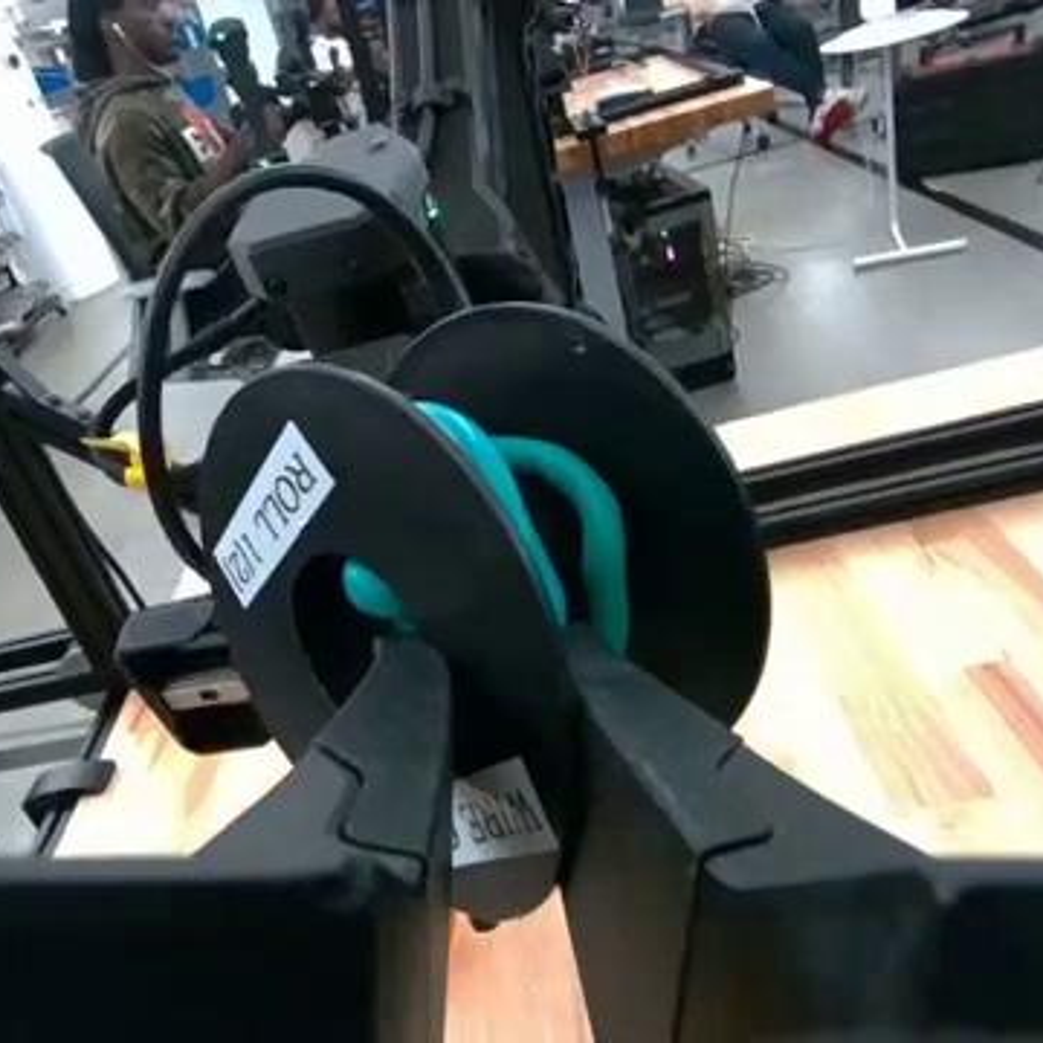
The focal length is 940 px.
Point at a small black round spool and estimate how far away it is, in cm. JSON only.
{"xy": [522, 363], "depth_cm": 10.6}
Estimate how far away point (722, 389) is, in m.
2.601
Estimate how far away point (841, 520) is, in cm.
59.4
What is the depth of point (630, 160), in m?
1.936
